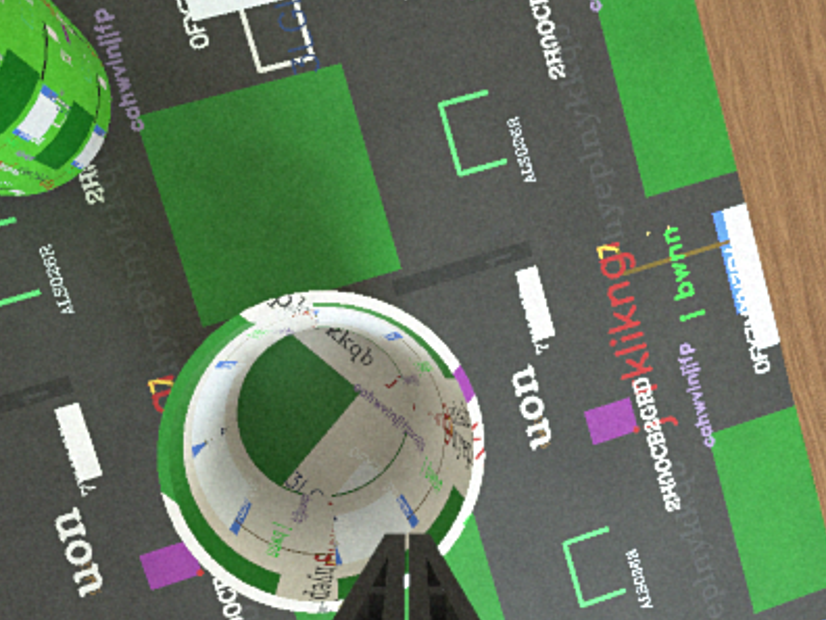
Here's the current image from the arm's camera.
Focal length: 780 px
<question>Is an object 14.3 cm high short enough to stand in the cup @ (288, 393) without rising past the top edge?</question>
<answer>Nope</answer>
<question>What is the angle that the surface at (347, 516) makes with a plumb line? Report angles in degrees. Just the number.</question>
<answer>7</answer>
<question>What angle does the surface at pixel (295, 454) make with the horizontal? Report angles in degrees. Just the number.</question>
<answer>0</answer>
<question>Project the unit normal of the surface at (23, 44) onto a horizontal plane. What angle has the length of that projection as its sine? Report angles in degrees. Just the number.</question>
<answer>90</answer>
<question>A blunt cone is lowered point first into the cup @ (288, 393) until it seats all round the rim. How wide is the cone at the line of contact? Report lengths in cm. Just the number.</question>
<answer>8.3</answer>
